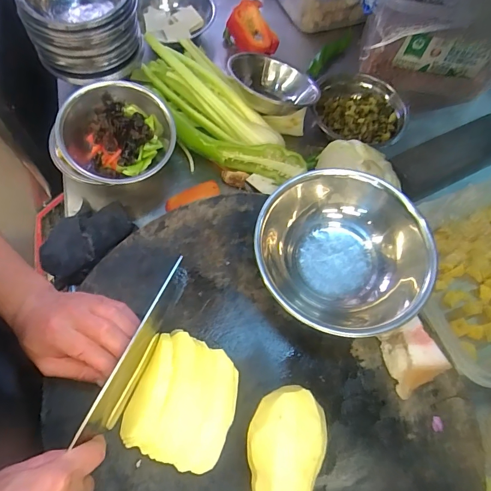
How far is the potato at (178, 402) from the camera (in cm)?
36.3
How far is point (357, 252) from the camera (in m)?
0.38
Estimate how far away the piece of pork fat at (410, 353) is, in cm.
38.1
